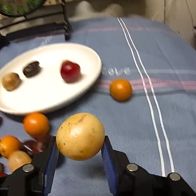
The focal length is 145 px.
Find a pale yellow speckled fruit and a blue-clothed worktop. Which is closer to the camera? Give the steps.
Pale yellow speckled fruit: at (80, 136), depth ≈ 9.5 cm
Blue-clothed worktop: at (189, 138), depth ≈ 16.7 cm
Comparison: 9.5 < 16.7
Answer: pale yellow speckled fruit
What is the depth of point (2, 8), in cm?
45.4
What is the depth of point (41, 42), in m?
0.52
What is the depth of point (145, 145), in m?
0.18
